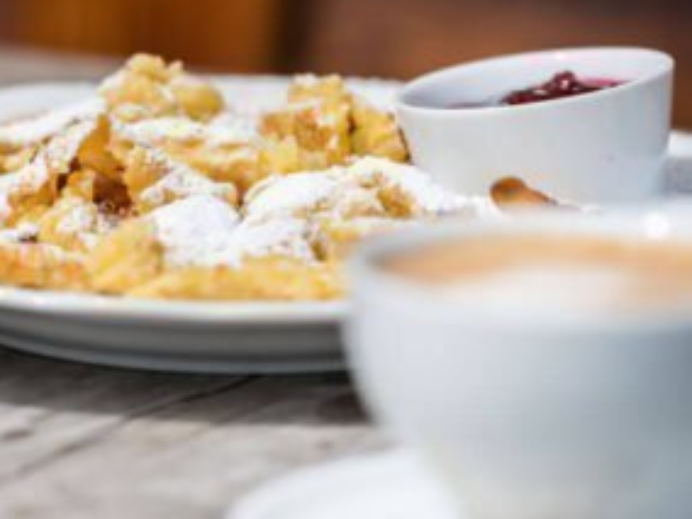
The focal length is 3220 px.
### What's the biggest dimension of the small white bowl near column 544, row 130? Report lengths in cm. Return JSON.
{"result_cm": 7.6}

### What's the depth to the small white bowl near column 544, row 130? Report lengths in cm. Return JSON.
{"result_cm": 90.7}

